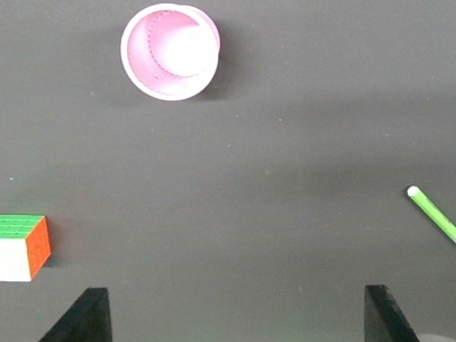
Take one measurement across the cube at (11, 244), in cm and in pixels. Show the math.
True span ≈ 8.2 cm
Opposite edges: (11, 215), (11, 280)
Span in the image = 280 - 215 = 65 px
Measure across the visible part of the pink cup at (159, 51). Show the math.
True span ≈ 9.1 cm
Opposite edges: (121, 51), (218, 51)
Span in the image = 218 - 121 = 97 px
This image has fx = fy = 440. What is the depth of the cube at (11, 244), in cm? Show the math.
Distance from the camera = focal length * true span / span in the image = 440 * 8.2 / 65 = 55.5 cm
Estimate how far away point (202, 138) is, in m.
0.542
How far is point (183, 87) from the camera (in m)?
0.449
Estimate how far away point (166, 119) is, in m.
0.532
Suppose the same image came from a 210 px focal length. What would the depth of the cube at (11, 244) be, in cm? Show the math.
Distance from the camera = focal length * true span / span in the image = 210 * 8.2 / 65 = 26.5 cm
